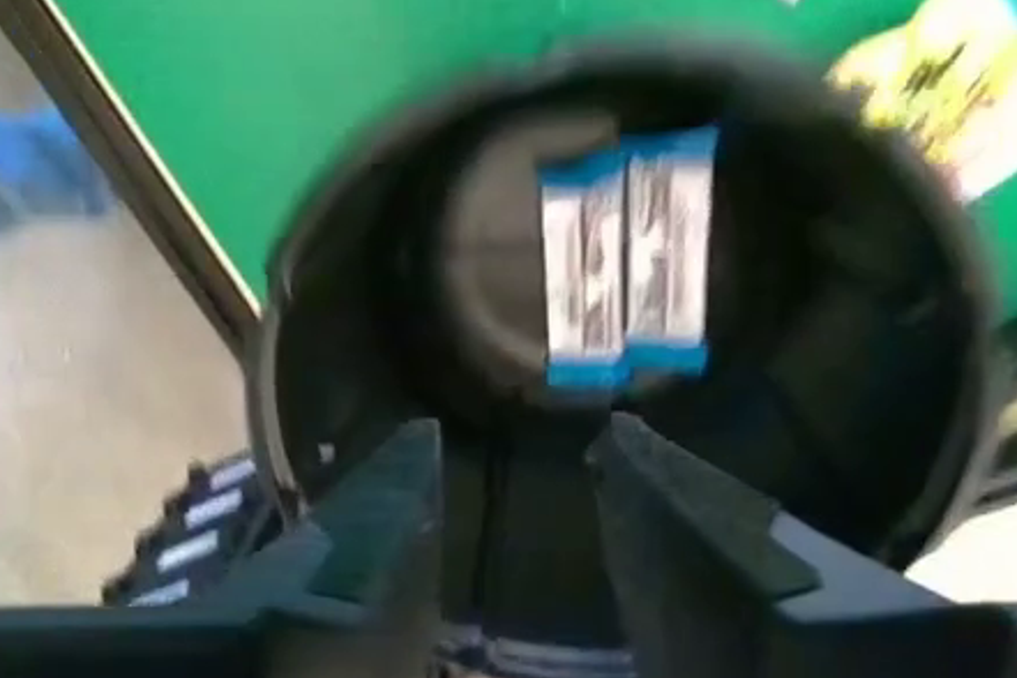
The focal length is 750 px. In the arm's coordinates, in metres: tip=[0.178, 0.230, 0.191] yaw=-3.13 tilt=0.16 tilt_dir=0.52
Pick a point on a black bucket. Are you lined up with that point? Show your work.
Black bucket: pixel (792, 344)
Spot straight below the gripper: (556, 161)
Gap right in the picture ≈ 0.087 m
Gap up in the picture ≈ -0.058 m
Picture right, in the arm's axes = (cos(yaw), sin(yaw)) = (cos(-3.13), sin(-3.13)) = (-1.000, -0.012)
Picture up, in the arm's axes = (-sin(yaw), cos(yaw)) = (0.012, -1.000)
Move = gap right * picture right + gap up * picture up = 0.087 * (-1.000, -0.012) + (-0.058) * (0.012, -1.000) = (-0.088, 0.057) m
New position = tip + move = (0.178, 0.230) + (-0.088, 0.057) = (0.090, 0.287) m
Distance to move = sqrt((-0.088)^2 + 0.057^2) = 0.105 m
Lined up (within 0.02 m)? 0.105 >= 0.02, so no
